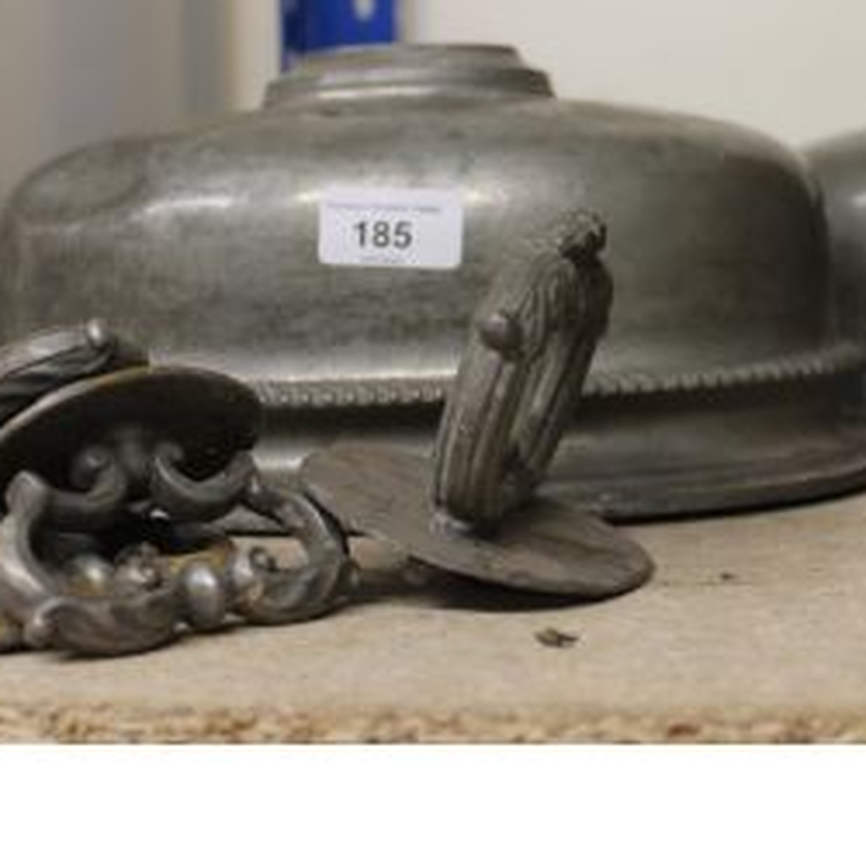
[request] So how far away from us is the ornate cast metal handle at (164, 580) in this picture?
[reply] I'd estimate 91.2 cm.
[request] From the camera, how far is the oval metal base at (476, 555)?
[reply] That's 93.9 cm.
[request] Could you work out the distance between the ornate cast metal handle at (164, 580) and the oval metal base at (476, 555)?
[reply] Around 10.2 cm, point to point.
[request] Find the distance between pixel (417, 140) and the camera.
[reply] That's 108.5 cm.
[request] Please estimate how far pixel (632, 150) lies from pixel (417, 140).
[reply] approx 8.4 cm
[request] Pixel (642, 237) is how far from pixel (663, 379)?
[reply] Estimated: 5.5 cm.
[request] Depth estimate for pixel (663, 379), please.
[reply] I'd say 108.9 cm.
